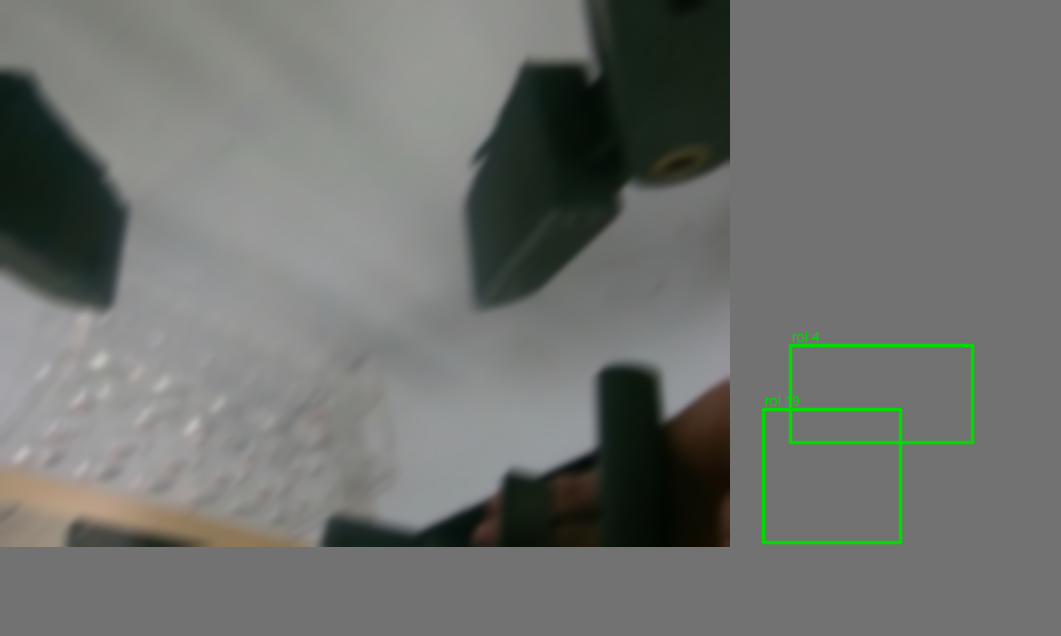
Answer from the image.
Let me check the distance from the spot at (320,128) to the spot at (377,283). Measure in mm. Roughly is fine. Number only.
87
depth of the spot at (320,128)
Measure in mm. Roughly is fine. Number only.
185
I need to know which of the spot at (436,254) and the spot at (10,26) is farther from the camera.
spot at (436,254)
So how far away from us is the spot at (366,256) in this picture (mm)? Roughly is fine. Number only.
231
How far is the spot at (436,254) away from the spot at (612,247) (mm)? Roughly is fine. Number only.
88
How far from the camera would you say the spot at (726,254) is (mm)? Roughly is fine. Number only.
265
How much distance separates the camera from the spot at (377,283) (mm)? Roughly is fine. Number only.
245
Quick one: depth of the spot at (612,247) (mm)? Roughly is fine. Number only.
250
